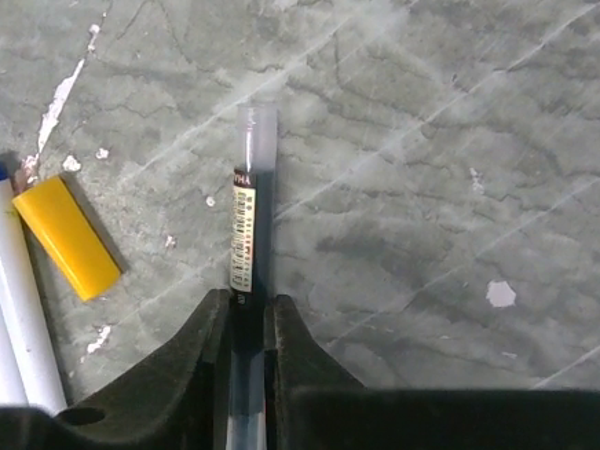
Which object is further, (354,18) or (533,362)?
(533,362)

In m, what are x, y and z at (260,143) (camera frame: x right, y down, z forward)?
(-0.010, -0.019, 0.142)

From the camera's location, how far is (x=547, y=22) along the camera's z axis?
13.3cm

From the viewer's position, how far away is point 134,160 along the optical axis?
0.14 m

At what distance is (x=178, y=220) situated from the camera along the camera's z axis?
0.15m

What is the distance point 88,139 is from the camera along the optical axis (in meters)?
0.14

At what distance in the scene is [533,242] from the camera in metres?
0.15

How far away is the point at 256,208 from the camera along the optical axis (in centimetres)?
14.4

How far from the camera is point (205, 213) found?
0.15 m

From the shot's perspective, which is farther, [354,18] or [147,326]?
[147,326]

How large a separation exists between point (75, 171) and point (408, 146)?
0.08 metres

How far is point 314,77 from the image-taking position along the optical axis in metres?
0.14

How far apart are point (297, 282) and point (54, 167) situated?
6.7 cm

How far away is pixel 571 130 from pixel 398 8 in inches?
1.91

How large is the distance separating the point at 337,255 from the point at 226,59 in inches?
2.13

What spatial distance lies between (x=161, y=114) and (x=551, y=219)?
0.10 meters

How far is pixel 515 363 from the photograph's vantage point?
0.16 metres

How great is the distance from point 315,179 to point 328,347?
0.147 ft

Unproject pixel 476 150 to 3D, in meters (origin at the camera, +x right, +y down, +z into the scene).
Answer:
(0.041, -0.017, 0.141)

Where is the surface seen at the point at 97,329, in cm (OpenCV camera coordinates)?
(-5.5, 2.8, 15.8)
